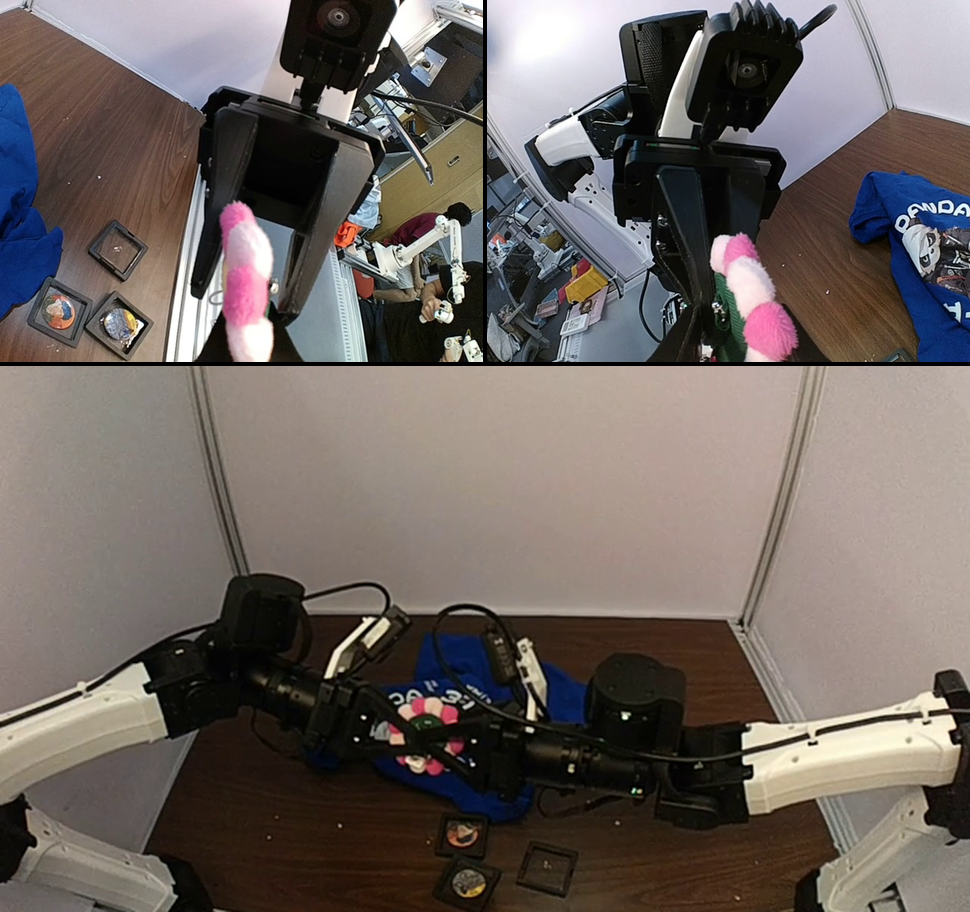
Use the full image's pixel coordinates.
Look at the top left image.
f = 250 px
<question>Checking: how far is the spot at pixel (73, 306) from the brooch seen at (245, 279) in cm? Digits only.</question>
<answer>31.7</answer>
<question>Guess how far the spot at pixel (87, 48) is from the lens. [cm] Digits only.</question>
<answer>52.8</answer>
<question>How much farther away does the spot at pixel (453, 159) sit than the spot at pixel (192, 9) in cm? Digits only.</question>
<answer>169.8</answer>
